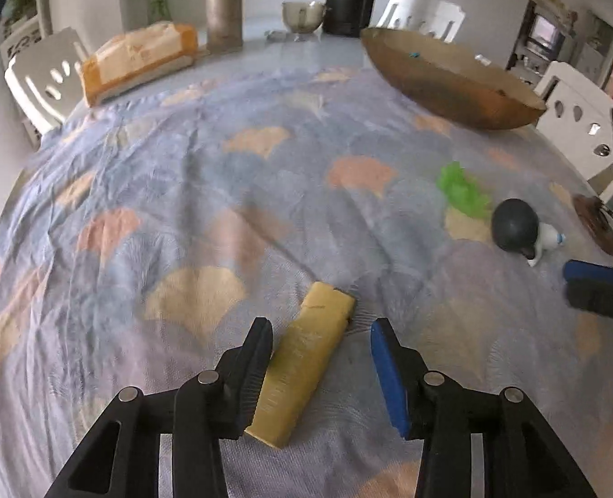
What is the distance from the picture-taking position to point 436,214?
0.18m

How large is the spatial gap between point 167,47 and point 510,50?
1.87 m

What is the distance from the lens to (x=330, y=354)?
0.396ft

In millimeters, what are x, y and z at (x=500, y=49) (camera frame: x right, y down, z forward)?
(1115, -1192, 1010)

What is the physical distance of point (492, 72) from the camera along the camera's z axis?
11.83 inches

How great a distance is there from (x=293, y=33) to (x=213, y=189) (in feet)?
1.78

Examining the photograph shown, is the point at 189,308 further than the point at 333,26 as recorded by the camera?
No

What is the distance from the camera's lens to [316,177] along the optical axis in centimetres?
19.6

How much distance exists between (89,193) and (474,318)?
0.30 meters

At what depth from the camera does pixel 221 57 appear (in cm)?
38.0

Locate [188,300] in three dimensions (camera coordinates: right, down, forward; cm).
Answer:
(-6.2, 2.7, 13.6)

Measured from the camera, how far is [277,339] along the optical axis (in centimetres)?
12.8

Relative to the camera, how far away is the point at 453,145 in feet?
0.80

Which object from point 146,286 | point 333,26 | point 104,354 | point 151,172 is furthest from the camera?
point 333,26

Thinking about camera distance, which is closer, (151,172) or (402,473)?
(402,473)

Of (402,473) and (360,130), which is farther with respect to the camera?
(360,130)

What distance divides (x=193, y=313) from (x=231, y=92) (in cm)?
26.1

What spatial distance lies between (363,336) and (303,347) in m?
0.03

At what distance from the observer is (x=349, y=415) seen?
0.354 ft

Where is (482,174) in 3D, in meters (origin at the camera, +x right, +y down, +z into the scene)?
(0.166, -0.072, 0.220)

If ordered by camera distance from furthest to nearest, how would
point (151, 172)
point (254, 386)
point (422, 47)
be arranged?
point (422, 47) > point (151, 172) > point (254, 386)

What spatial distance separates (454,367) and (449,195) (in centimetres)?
12.7

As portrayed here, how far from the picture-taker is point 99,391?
99mm
